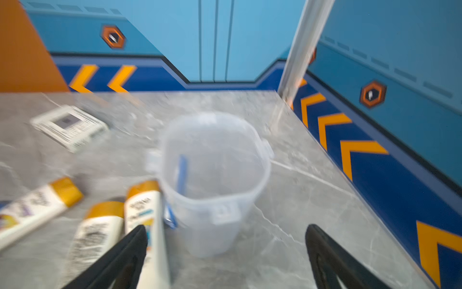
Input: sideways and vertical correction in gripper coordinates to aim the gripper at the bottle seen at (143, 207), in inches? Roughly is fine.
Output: 4 in left and 3 in down
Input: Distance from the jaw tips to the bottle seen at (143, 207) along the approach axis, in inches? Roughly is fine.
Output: 3 in
